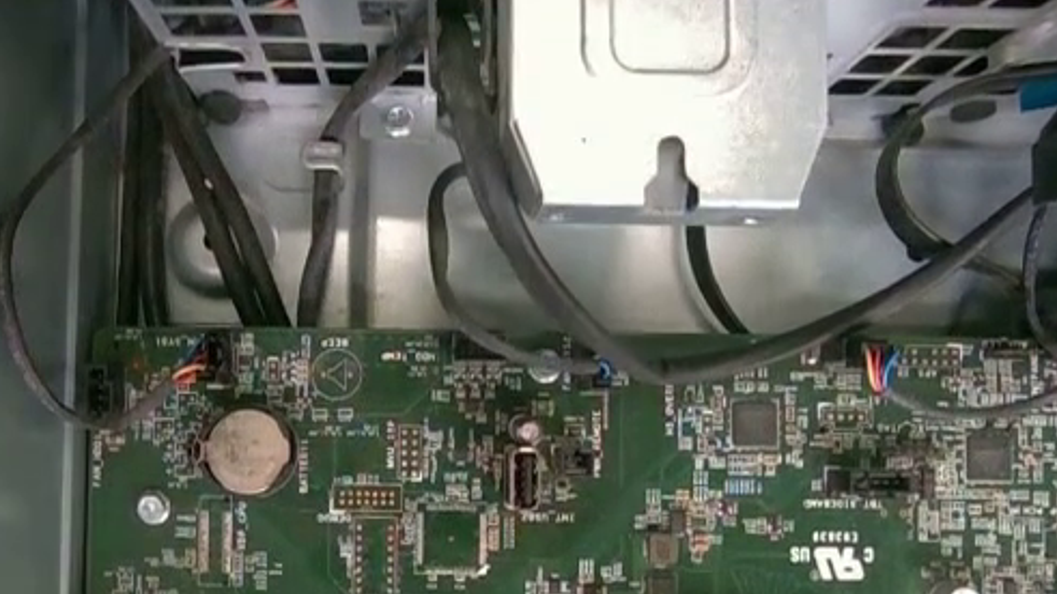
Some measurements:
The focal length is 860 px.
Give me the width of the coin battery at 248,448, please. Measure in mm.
Close to 19 mm.

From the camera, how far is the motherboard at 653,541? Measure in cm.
20.5 cm, roughly.

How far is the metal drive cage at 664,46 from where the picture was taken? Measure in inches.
Its depth is about 5.0 in.

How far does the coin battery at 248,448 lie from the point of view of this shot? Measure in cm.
Its depth is about 20.1 cm.

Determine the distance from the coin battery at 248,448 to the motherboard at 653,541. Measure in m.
approx 0.099 m

